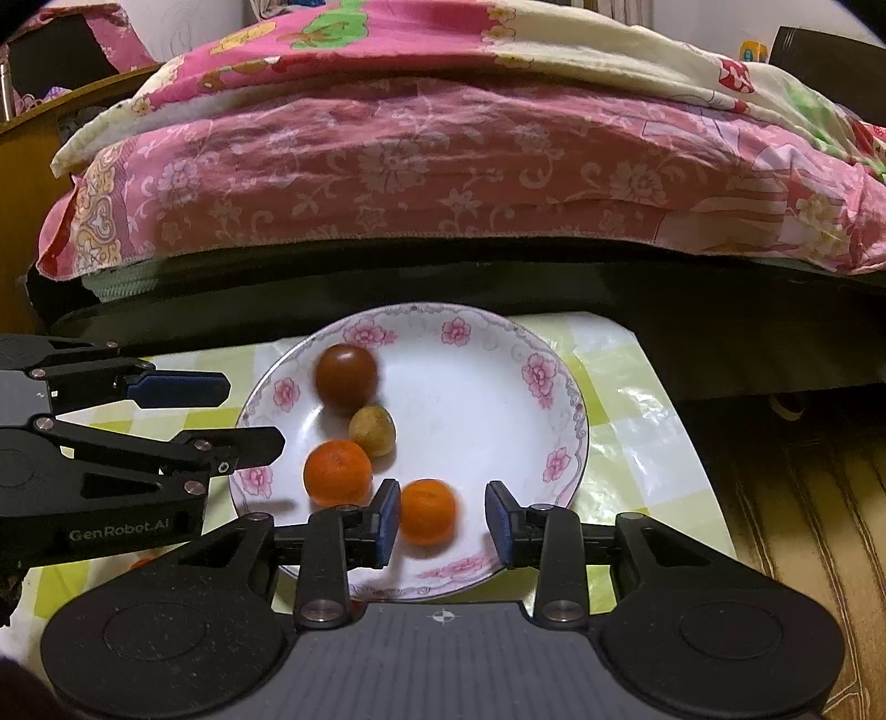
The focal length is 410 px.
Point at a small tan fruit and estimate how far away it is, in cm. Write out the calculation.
Position in the image: (372, 430)
Endpoints: (356, 413), (393, 450)
Size in the image = √((393 − 356)² + (450 − 413)²) = 52 px
Physical size ≈ 2.7 cm
Distance = focal length × physical size ÷ size in the image = 410 × 2.7 ÷ 52 = 21.3 cm
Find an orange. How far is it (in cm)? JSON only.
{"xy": [428, 510], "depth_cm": 16.9}
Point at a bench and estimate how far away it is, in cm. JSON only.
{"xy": [637, 443], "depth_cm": 21.2}
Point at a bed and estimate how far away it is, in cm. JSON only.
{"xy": [443, 166], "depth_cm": 23.0}
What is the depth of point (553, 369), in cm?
21.6
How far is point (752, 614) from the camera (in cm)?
4.1
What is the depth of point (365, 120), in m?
0.221
